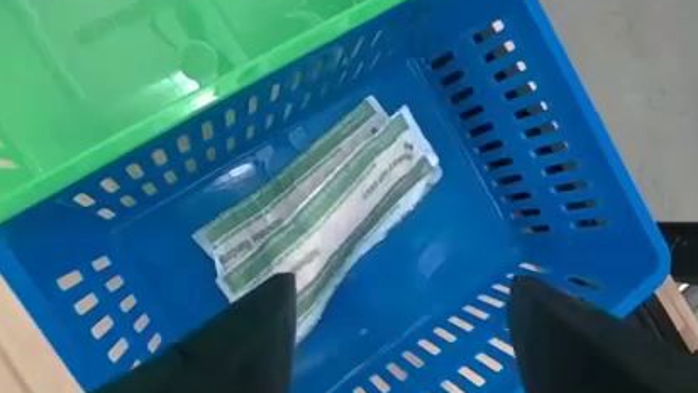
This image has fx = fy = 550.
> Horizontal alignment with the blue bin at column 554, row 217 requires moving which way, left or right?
right
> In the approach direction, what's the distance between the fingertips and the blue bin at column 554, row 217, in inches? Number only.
3
